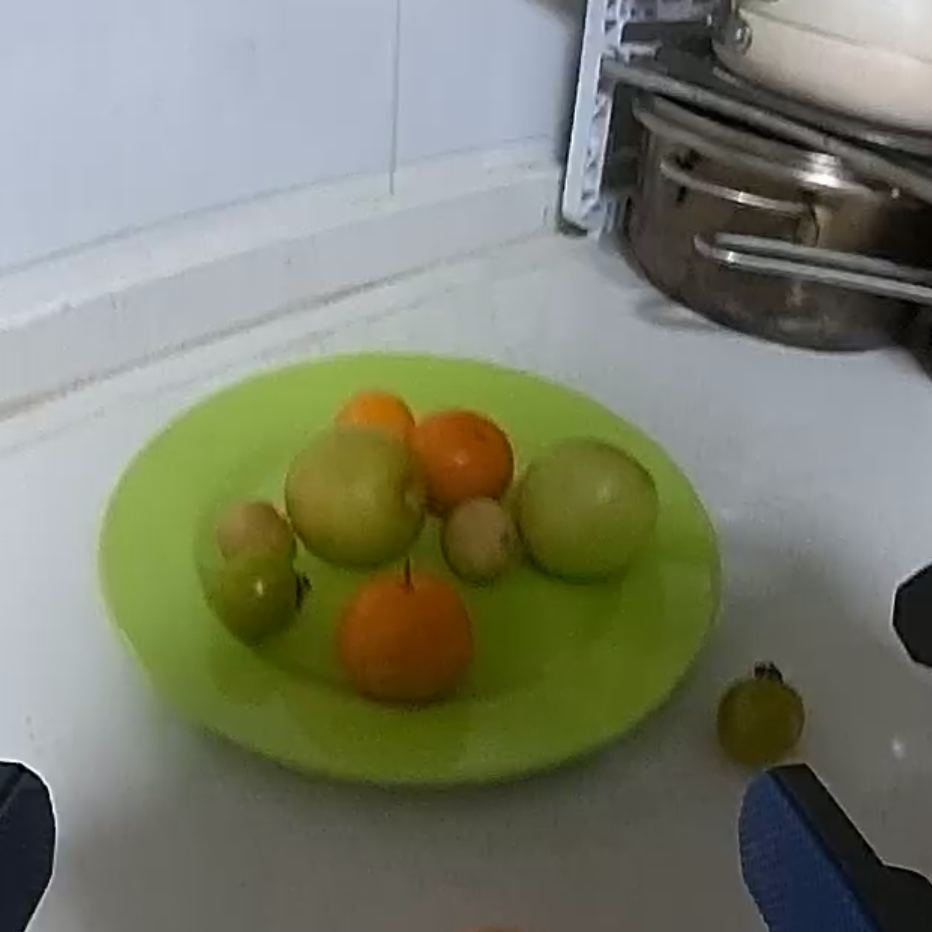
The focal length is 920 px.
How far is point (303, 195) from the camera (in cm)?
46.5
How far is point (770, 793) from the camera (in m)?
0.10
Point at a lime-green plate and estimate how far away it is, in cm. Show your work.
Location: (569, 662)
Edges: (99, 570), (718, 570)
Apparent span = 718 − 99 = 619 px
True span ≈ 21.7 cm
Distance = focal length × true span / apparent span = 920 × 21.7 / 619 = 32.3 cm
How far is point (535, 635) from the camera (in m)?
0.31
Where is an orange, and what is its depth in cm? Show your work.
Location: (402, 641)
Edges: (336, 634), (472, 634)
Apparent span = 472 − 336 = 136 px
True span ≈ 4.0 cm
Distance = focal length × true span / apparent span = 920 × 4.0 / 136 = 27.1 cm
